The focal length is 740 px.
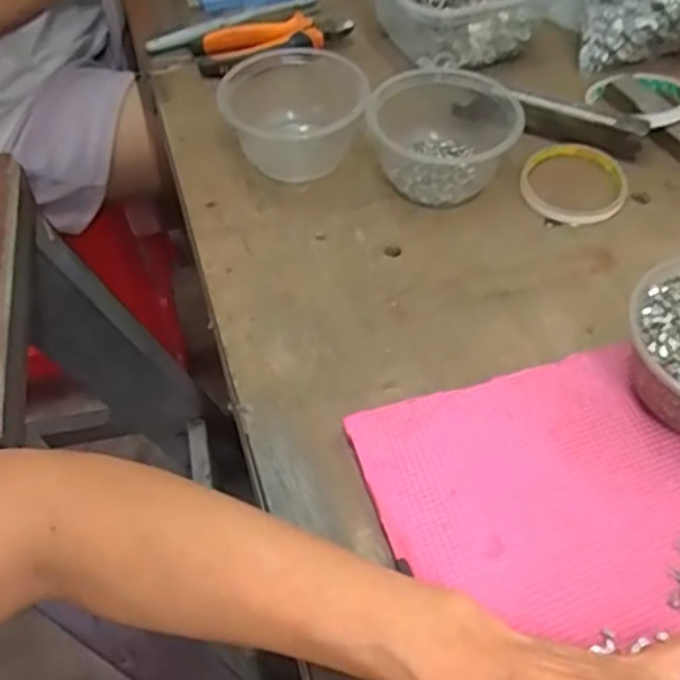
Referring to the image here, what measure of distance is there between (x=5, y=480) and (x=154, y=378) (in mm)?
621

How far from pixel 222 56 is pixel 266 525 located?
487 mm

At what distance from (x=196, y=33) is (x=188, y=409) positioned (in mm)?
513

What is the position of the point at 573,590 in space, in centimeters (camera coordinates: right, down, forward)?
(12.1, 13.0, 38.7)

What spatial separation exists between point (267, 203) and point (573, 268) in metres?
0.239

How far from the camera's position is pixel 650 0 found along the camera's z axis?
25.89 inches

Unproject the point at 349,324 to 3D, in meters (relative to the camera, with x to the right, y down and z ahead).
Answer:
(0.007, -0.010, 0.504)

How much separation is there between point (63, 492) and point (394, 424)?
0.631 feet

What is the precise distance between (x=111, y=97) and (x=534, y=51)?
1.538 feet

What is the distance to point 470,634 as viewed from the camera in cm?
32.6

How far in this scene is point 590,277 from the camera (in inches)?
21.11

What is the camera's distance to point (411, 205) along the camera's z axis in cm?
58.6

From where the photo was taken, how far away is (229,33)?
69.7 centimetres

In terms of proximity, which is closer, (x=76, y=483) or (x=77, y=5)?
(x=76, y=483)

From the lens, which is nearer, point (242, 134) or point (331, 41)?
point (242, 134)

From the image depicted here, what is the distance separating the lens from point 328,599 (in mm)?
332

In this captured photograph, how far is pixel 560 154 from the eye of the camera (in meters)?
0.609

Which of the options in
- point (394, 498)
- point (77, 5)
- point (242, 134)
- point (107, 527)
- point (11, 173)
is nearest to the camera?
point (107, 527)

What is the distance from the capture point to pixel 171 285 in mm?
1500

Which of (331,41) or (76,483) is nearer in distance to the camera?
(76,483)

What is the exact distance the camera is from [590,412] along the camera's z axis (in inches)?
17.84

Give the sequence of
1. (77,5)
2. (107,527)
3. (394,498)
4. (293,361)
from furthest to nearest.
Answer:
(77,5), (293,361), (394,498), (107,527)

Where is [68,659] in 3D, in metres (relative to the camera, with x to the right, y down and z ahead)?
(-0.406, 0.478, 1.124)
